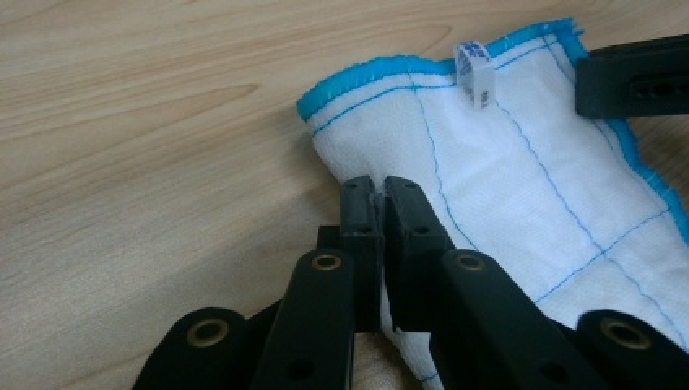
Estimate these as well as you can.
Query: A puck slides from the cloth seen at (548, 199) horizontally toward the right border of the image. Will it go over the image's central vertical line?
Result: No.
Query: To centre the cloth seen at (548, 199) in the photo, should the camera be panned right or left?
Result: Right.
